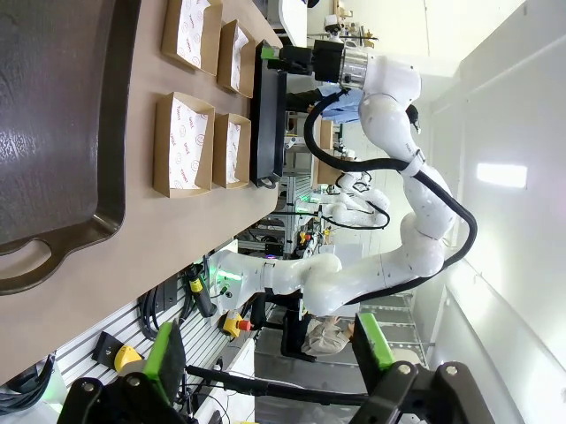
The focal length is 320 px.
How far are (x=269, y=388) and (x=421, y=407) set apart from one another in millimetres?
656

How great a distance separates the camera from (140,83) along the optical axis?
360 millimetres

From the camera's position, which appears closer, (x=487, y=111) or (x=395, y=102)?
(x=395, y=102)

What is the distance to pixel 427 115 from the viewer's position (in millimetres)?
4743

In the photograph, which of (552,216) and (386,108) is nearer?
(386,108)

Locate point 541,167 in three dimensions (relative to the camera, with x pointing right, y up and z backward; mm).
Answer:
(2139, 414, -1943)

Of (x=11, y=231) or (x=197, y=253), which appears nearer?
(x=11, y=231)

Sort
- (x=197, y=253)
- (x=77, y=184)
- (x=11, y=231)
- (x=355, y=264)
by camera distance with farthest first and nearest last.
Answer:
(x=355, y=264)
(x=197, y=253)
(x=77, y=184)
(x=11, y=231)

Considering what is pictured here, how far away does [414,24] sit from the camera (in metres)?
4.10

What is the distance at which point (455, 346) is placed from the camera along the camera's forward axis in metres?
3.30

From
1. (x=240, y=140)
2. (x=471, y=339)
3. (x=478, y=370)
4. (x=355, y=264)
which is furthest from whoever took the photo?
(x=471, y=339)

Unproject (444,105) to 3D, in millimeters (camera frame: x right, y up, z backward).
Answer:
(2618, 1772, -4350)

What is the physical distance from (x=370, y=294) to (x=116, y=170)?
0.79m

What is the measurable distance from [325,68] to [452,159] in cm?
429.7

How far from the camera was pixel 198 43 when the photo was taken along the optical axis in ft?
1.56

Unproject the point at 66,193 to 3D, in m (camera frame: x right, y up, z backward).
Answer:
(-0.205, 0.024, -0.265)

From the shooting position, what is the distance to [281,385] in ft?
2.26

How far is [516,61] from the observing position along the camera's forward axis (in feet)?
7.05

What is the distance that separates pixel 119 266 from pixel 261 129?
616 millimetres

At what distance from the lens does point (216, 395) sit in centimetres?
91.0

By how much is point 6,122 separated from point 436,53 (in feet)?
17.37

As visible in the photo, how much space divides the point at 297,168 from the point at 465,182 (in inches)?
97.40

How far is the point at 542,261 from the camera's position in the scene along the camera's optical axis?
72.86 inches
